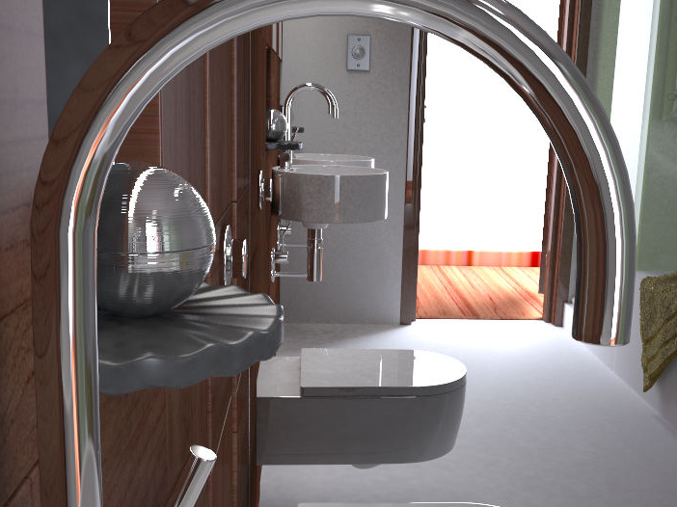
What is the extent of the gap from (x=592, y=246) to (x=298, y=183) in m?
1.42

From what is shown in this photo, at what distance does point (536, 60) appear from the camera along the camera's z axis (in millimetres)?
251

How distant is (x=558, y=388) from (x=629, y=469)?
25cm

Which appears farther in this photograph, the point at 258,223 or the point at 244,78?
the point at 258,223

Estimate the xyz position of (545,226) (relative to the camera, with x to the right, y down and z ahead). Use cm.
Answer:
(42, -6, 170)

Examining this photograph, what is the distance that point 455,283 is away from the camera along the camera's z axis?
172cm

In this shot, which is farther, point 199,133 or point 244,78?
point 244,78

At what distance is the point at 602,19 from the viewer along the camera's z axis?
163 cm

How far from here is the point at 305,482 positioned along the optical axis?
70.3 inches

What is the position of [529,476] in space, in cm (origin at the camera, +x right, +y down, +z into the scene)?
(41, 48, 180)

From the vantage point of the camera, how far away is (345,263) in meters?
1.70

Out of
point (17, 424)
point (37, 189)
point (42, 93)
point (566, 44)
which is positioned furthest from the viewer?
point (566, 44)

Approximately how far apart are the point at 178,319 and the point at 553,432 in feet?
4.53

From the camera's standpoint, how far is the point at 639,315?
68.7 inches

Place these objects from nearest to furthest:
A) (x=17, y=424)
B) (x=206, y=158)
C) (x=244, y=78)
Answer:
(x=17, y=424) → (x=206, y=158) → (x=244, y=78)

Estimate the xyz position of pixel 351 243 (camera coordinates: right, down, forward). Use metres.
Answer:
(0.03, -0.02, 1.70)

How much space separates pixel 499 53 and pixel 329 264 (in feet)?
4.77

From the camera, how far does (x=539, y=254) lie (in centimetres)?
171

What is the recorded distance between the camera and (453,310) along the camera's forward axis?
1728mm

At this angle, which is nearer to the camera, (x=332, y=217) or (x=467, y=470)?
(x=332, y=217)

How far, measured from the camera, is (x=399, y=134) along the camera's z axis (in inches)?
65.4

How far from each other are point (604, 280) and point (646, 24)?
1535mm

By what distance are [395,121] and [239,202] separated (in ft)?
1.28
